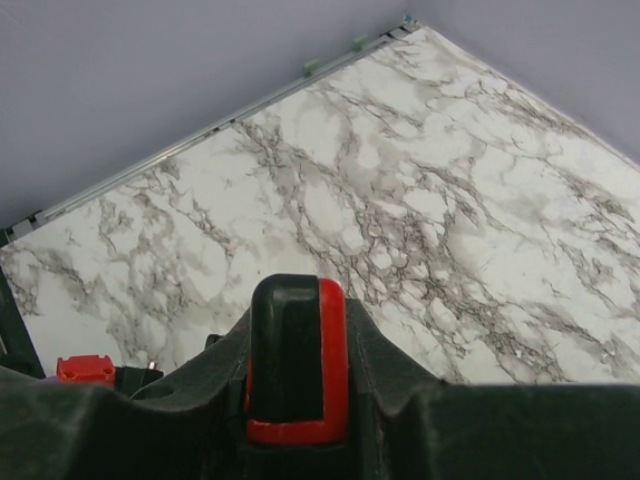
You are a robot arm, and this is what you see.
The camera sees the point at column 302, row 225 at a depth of 52.7 cm.
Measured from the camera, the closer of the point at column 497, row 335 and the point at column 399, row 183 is the point at column 497, row 335.
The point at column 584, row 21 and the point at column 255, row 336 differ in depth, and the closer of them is the point at column 255, row 336.
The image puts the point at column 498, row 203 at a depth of 53.1 cm.
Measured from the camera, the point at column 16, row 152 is 52.7 cm away.
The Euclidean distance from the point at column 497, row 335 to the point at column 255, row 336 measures 41.6 cm.
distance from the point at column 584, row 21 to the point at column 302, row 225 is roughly 42.3 cm
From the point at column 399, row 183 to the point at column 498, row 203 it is 12.4 cm.
